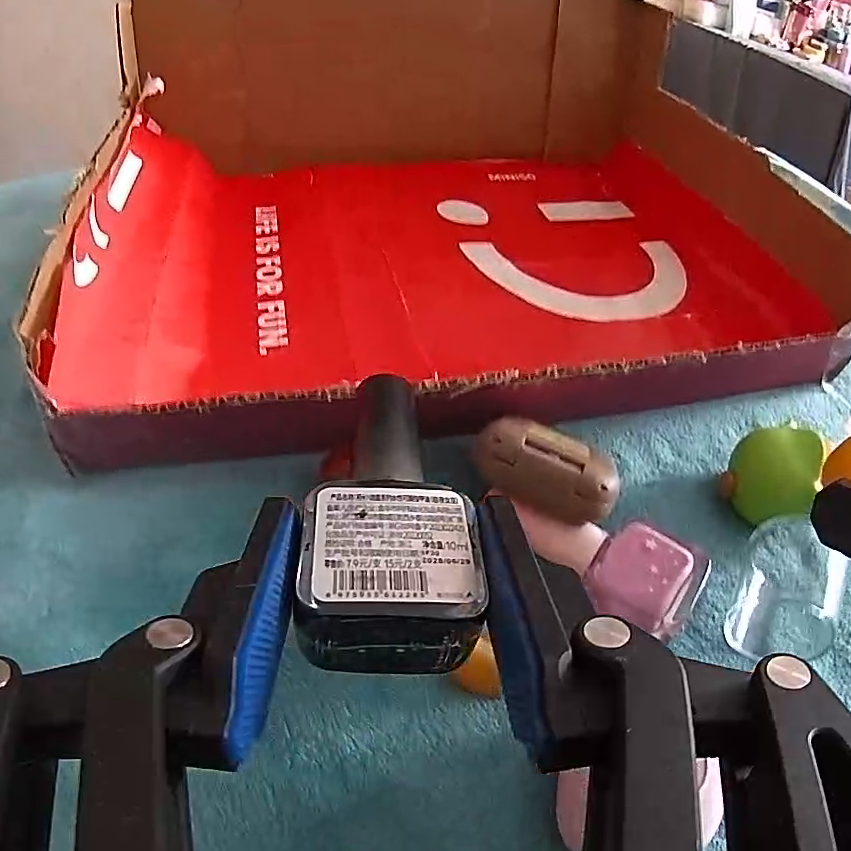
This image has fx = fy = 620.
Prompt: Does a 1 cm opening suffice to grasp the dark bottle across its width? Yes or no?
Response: no

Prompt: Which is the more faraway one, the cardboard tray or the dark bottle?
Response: the cardboard tray

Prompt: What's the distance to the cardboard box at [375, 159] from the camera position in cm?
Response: 41.8 cm

